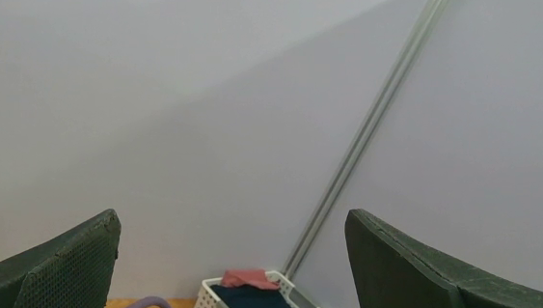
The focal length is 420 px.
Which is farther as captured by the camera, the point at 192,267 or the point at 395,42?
the point at 395,42

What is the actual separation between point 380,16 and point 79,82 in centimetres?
63.8

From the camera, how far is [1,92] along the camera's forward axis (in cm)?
54.3

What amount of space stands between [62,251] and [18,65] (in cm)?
55.8

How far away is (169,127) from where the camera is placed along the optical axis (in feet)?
2.384

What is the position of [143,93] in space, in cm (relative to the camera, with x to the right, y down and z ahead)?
(-21.1, -9.9, 66.9)

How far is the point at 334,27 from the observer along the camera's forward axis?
857mm

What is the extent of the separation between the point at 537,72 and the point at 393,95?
0.290 meters

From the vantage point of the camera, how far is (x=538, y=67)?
2.755 ft

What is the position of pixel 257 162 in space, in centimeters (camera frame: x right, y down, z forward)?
(-3.1, 1.9, 89.2)

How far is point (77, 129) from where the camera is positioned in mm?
628

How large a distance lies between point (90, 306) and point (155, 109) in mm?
618

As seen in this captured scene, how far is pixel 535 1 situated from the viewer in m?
0.869

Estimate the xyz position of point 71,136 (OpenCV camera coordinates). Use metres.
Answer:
(-0.312, -0.027, 0.626)

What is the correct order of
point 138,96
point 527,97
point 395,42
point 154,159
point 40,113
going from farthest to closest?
point 395,42
point 527,97
point 154,159
point 138,96
point 40,113

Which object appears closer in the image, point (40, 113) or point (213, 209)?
point (40, 113)

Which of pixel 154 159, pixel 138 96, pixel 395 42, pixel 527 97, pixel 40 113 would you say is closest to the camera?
pixel 40 113

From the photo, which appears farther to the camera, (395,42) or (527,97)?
(395,42)

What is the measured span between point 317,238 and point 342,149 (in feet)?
0.792

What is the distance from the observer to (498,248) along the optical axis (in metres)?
0.814

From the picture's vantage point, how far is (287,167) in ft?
3.120

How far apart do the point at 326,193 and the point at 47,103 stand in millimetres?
696

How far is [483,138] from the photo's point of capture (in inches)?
34.53
